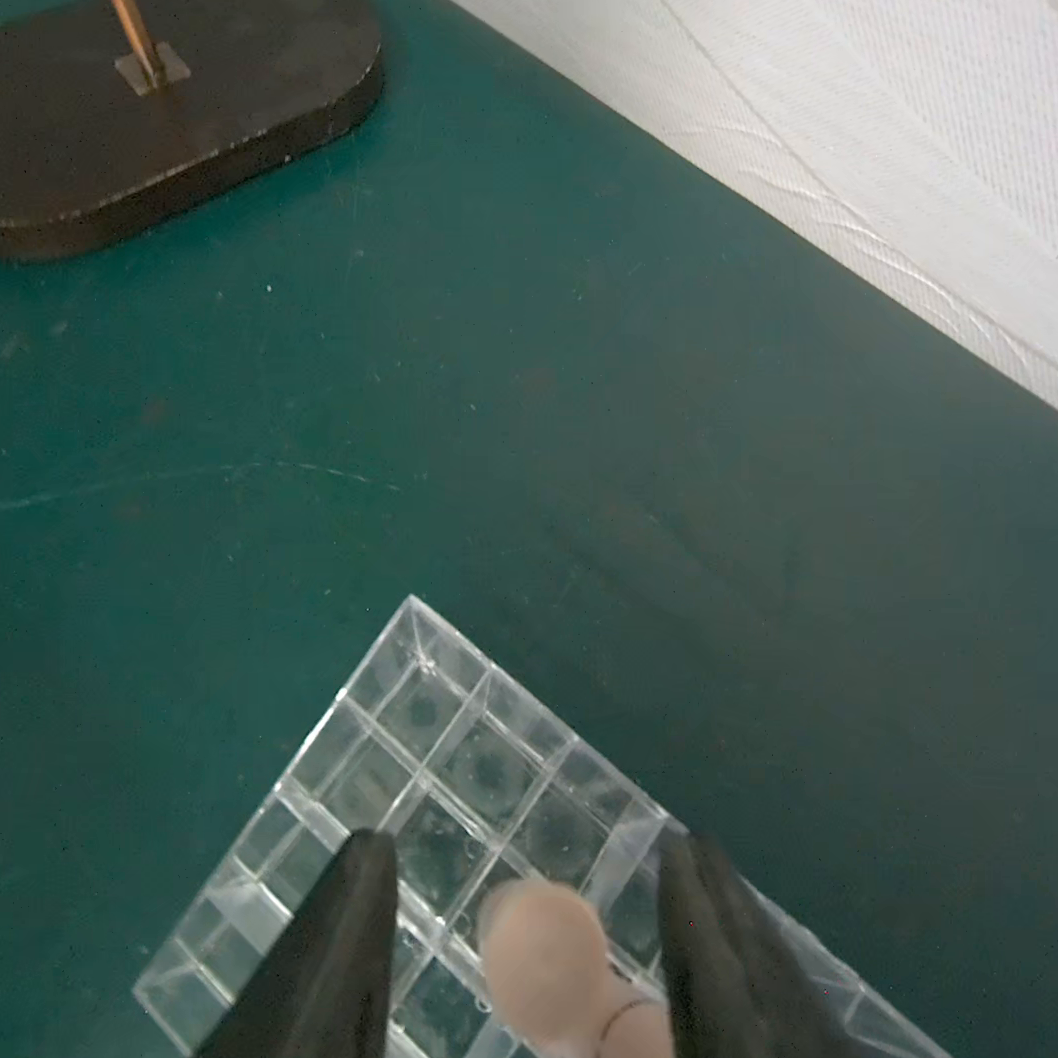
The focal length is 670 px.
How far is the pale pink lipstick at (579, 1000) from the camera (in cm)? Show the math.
True size ~ 1.6 cm
Edges: (524, 1042), (619, 971)
Size in the image = sqrt((619 - 524)**2 + (1042 - 971)**2) = 119 px
Depth = focal length * true size / size in the image = 670 * 1.6 / 119 = 9.0 cm
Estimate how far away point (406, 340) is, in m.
0.282
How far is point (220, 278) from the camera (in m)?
0.286
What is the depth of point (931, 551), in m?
0.265
